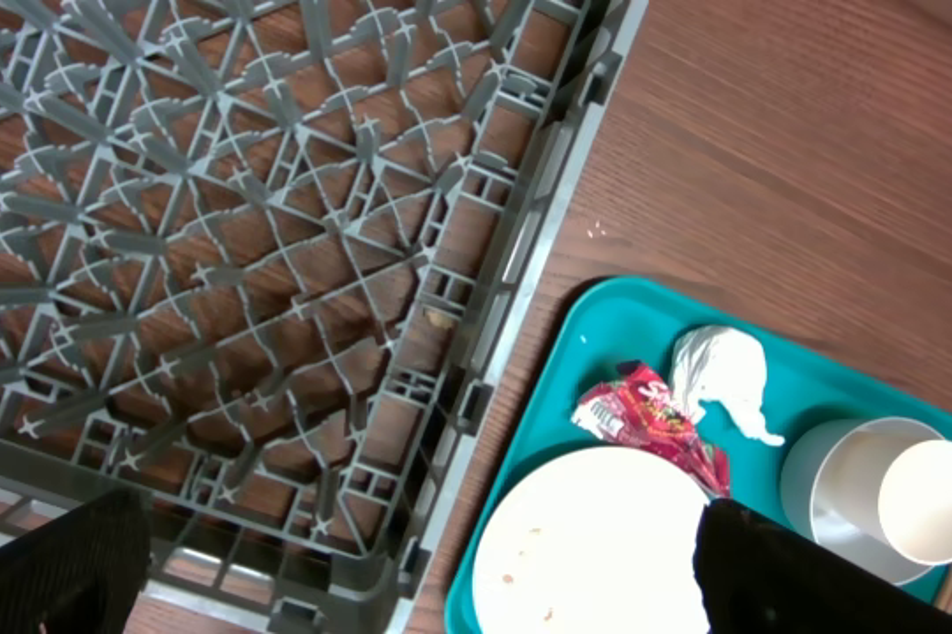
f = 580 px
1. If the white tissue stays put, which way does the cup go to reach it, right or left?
left
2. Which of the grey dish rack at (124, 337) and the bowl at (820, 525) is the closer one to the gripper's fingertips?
grey dish rack
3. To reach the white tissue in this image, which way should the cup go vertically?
up
